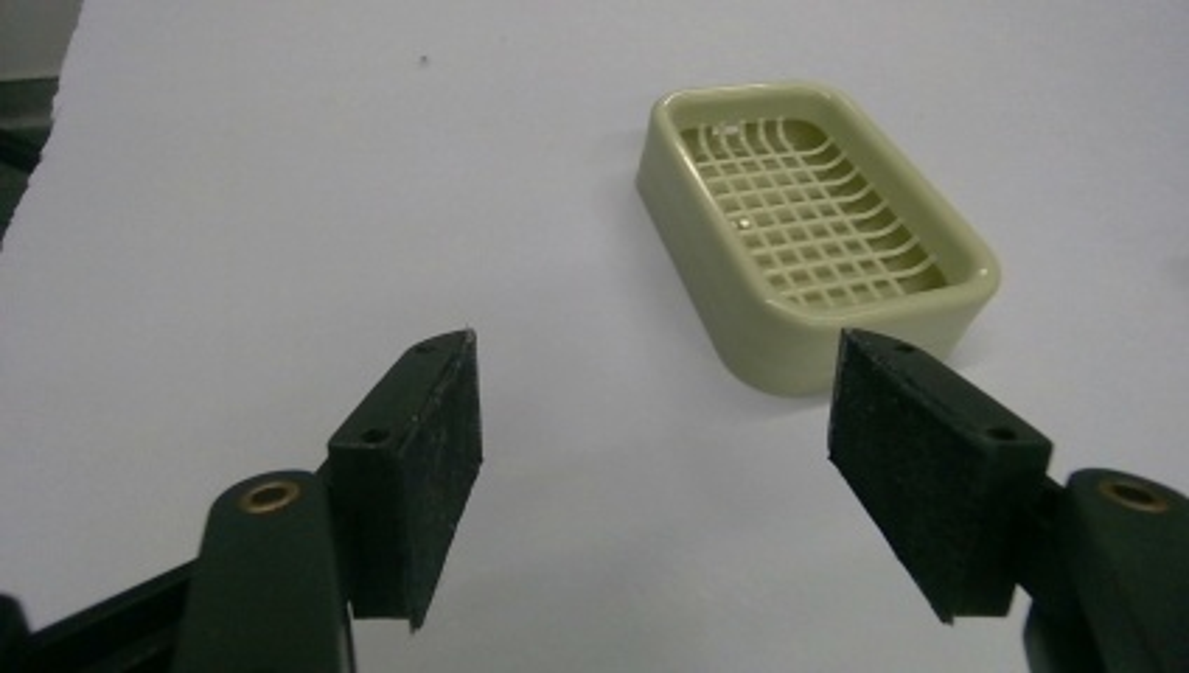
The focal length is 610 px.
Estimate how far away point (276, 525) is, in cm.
6.1
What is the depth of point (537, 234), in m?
0.23
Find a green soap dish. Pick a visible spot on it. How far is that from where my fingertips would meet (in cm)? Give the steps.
Where the fingertips would meet: at (646, 377), depth: about 11.4 cm
Green soap dish: at (820, 245), depth: about 20.8 cm
Forward = object depth - fingertip depth = 20.8 - 11.4 = 9.4 cm
Right of the fingertips: about 6.8 cm
Down from the fingertips: about -3.9 cm
Distance = sqrt(forward^2 + right^2 + down^2) = sqrt(9.4^2 + 6.8^2 + (-3.9)^2) = 12.2 cm
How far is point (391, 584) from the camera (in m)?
0.07
